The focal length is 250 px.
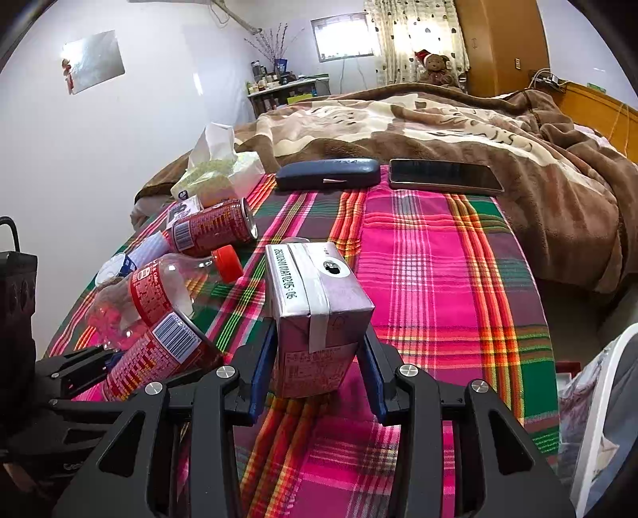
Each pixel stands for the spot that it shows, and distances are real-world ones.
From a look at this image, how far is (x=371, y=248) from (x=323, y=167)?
15.7 centimetres

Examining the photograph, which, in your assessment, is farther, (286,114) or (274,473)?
(286,114)

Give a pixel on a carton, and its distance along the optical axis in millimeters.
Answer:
(314,314), 87 millimeters

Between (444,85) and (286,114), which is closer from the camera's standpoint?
(286,114)

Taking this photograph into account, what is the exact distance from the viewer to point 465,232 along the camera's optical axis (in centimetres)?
20.2

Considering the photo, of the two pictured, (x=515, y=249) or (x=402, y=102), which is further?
(x=402, y=102)

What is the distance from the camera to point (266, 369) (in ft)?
0.28

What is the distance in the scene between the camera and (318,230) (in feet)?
0.82

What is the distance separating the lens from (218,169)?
0.33 m

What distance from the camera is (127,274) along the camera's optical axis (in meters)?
0.19

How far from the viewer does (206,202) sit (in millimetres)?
341

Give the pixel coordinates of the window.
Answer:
[342,38]

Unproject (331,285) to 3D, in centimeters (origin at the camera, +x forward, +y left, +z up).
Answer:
(10.1, -0.8, -0.8)

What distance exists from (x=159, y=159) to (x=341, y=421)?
1.67 metres

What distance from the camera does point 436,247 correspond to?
0.644 ft

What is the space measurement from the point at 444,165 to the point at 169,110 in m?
1.71

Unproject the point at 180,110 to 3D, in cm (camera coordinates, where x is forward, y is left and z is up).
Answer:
(127.6, 91.6, 107.6)

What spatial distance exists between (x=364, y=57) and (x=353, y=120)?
1759 mm

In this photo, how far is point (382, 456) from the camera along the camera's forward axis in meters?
0.10
